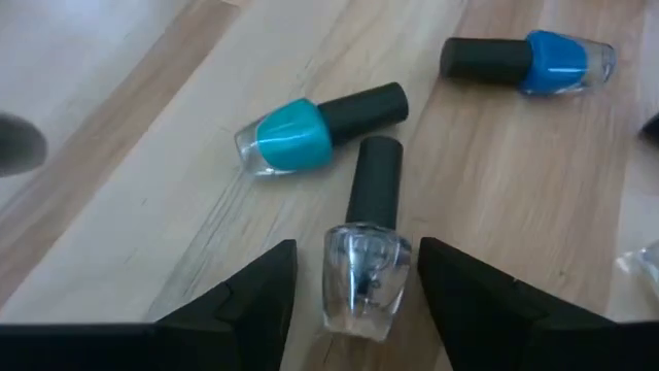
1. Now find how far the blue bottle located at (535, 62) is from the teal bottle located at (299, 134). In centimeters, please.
10 centimeters
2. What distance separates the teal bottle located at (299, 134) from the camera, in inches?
4 inches from the camera.
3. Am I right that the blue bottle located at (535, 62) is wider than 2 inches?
no
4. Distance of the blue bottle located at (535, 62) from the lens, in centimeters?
It's 13 centimeters away.
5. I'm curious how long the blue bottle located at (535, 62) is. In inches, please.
close to 3 inches
